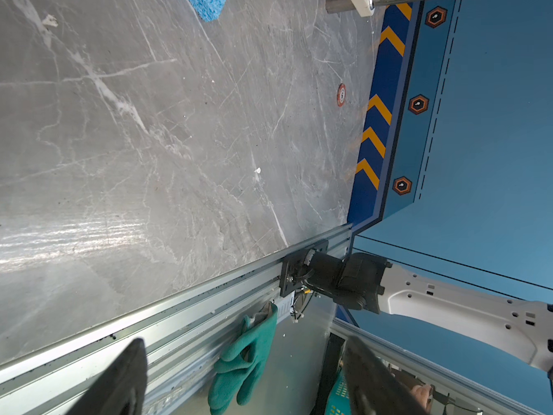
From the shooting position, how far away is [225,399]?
351 millimetres

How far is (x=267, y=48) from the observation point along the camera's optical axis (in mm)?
322

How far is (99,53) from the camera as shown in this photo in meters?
0.17

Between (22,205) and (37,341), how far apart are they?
0.09 meters

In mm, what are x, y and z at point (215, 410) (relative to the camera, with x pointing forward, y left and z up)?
(348, 77, -235)

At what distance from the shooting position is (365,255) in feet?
1.66

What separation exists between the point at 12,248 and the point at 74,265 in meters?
0.04

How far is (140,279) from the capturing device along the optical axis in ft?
0.77

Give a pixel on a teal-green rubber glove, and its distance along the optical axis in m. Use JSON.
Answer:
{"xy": [246, 359], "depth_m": 0.384}

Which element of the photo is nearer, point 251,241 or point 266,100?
point 266,100

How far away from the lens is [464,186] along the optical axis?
71.4 centimetres

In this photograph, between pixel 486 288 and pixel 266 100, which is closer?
pixel 266 100

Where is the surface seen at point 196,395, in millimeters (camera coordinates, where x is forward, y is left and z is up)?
(346, 101, -219)

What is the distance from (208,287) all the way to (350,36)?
1.647 feet

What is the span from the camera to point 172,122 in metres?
0.23

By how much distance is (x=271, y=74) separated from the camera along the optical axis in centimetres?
34.0

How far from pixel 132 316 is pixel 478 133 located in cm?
78.7
